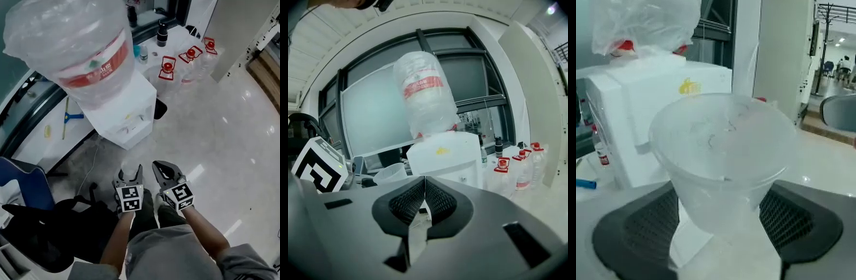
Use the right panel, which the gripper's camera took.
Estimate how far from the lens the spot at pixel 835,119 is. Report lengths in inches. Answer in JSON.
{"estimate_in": 3.8}
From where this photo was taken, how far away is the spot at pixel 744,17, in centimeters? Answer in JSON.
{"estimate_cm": 102.8}
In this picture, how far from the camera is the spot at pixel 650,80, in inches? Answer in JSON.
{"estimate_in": 7.5}
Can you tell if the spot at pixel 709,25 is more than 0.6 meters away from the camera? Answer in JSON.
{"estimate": true}
